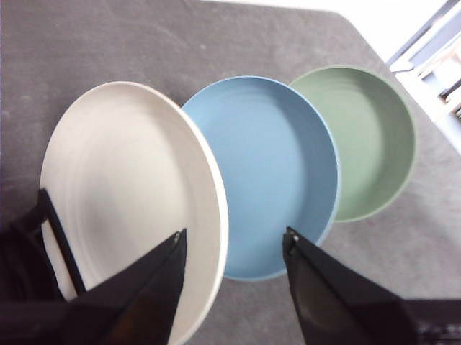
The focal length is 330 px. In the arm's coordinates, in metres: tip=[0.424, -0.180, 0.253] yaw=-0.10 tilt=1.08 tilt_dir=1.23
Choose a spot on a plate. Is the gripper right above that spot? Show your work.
Plate: pixel (269, 140)
Spot straight below the gripper: below the image
Offset right in the image ≈ 0.081 m
Offset up in the image ≈ 0.173 m
Image right, in the arm's axes = (cos(yaw), sin(yaw)) = (cos(-0.10), sin(-0.10)) = (0.995, -0.100)
Image up, in the arm's axes = (-sin(yaw), cos(yaw)) = (0.100, 0.995)
Move = offset right × image right + offset up × image up = 0.081 × (0.995, -0.100) + 0.173 × (0.100, 0.995) = (0.098, 0.164) m
New position = tip + move = (0.424, -0.180) + (0.098, 0.164) = (0.522, -0.016) m
Distance to move = √(0.098² + 0.164²) = 0.191 m
Lined up (within 0.02 m)? 0.191 ≥ 0.02, so no
